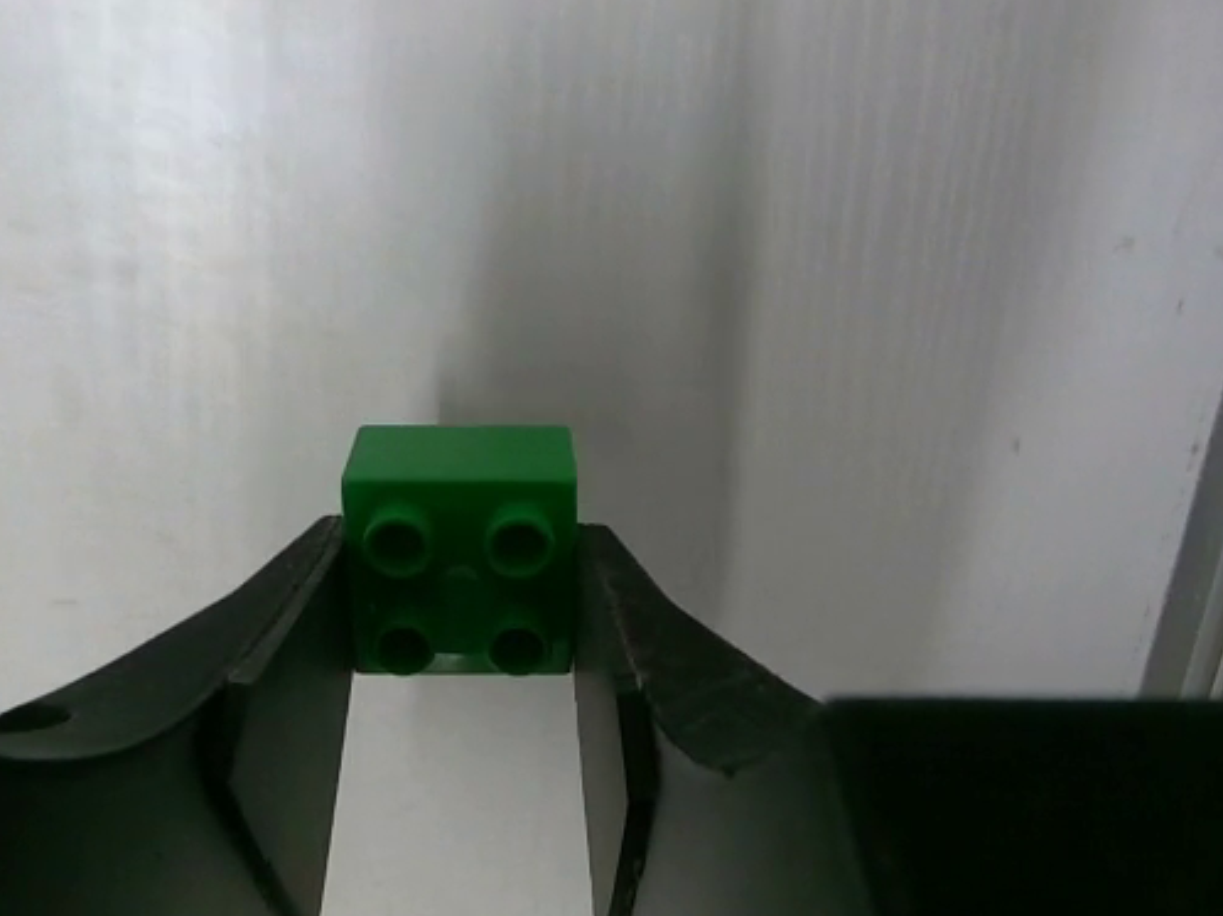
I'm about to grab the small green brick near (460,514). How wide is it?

0.030 m

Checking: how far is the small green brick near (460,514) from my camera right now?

0.126 m

